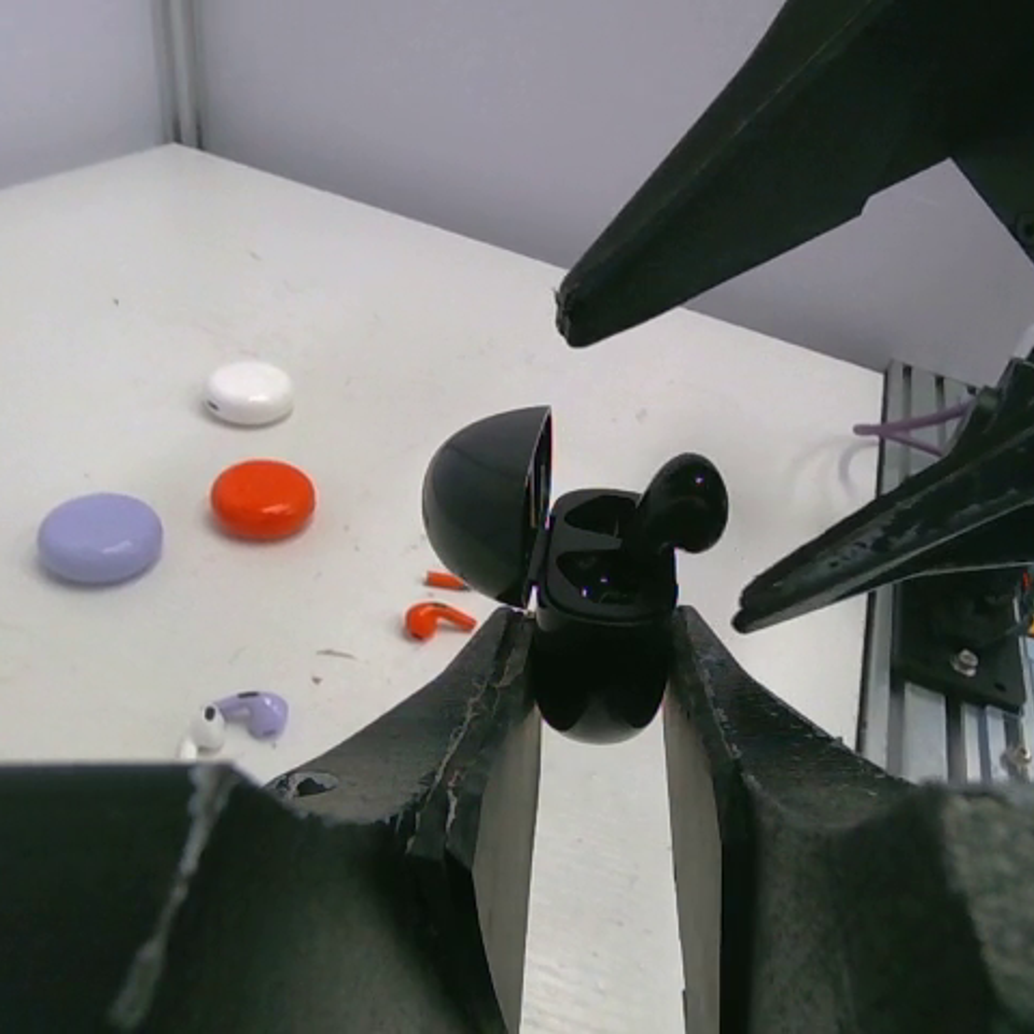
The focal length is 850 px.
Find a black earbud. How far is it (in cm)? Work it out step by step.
Position in the image: (683, 505)
Edge pixels: (638, 505), (727, 505)
Size in pixels = 727 - 638 = 89 px
Real size ~ 1.3 cm
Distance from the camera = focal length * real size / size in pixels = 850 * 1.3 / 89 = 12.4 cm
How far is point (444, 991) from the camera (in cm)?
7.1
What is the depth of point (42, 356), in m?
0.493
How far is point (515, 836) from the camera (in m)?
0.108
